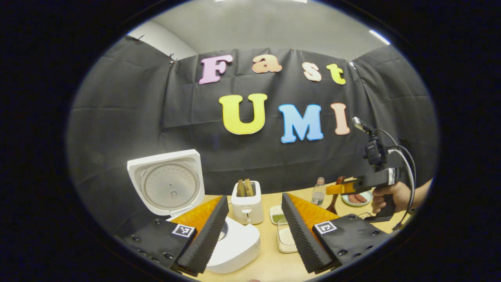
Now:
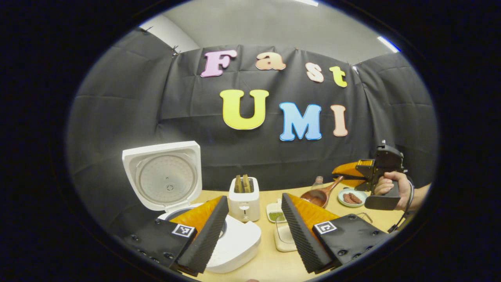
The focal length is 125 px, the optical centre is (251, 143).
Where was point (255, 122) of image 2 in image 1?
[255, 126]
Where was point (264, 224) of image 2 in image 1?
[267, 227]
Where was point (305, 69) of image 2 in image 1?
[301, 69]
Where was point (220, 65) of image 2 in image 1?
[217, 71]
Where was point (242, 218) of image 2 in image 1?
[245, 221]
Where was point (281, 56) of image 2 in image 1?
[277, 58]
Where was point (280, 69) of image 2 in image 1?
[277, 71]
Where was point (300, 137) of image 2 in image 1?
[302, 138]
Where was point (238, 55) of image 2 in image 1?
[234, 59]
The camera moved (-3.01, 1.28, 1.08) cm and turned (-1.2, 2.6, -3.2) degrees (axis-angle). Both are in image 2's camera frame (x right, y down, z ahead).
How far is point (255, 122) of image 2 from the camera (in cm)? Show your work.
In image 1: (255, 126)
Lens distortion: small
With the camera's turn undone = (255, 126) rotated by (1.2, -2.6, 3.2) degrees = (250, 123)
Shift in x = 250 - 255 = -5 px, too small to triangulate
Depth ≈ 88.5 cm
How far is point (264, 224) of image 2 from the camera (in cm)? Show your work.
In image 1: (267, 227)
Lens distortion: too large to triangulate
Depth ≈ 47.5 cm
